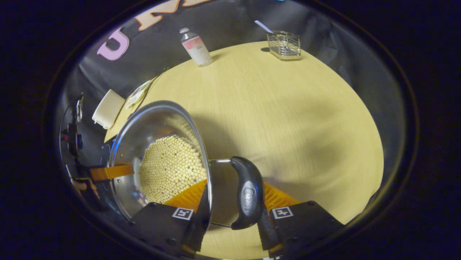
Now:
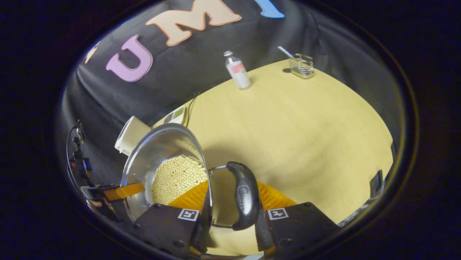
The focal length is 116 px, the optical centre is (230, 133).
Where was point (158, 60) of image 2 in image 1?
[134, 42]
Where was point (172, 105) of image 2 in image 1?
[143, 79]
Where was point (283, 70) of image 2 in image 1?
[261, 49]
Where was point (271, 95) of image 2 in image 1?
[221, 76]
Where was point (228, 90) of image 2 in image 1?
[190, 67]
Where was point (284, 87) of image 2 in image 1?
[245, 67]
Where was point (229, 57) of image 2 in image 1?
[185, 33]
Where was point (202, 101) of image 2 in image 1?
[165, 77]
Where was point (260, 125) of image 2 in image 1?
hidden
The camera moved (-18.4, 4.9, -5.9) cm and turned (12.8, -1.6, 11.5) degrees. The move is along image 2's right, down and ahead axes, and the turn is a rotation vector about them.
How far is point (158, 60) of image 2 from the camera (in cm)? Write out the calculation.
In image 1: (134, 42)
Lens distortion: too large to triangulate
Estimated depth ≈ 35.1 cm
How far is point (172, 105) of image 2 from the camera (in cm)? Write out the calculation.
In image 1: (143, 79)
Lens distortion: too large to triangulate
Estimated depth ≈ 57.8 cm
